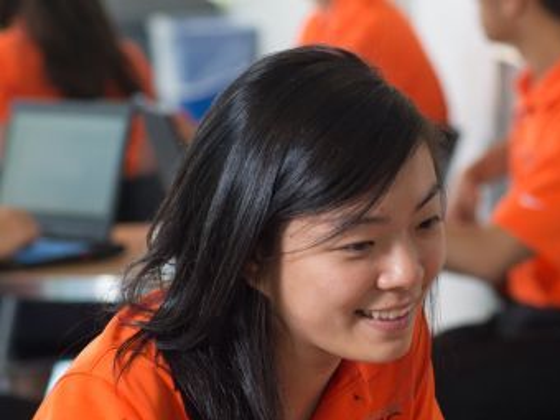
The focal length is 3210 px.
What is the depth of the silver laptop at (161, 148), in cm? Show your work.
Edge pixels: (138, 98), (168, 189)
Real size ~ 19.1 cm
Size in the image = sqrt((168 - 138)**2 + (189 - 98)**2) = 96 px
Distance = focal length * real size / size in the image = 3210 * 19.1 / 96 = 638.7 cm
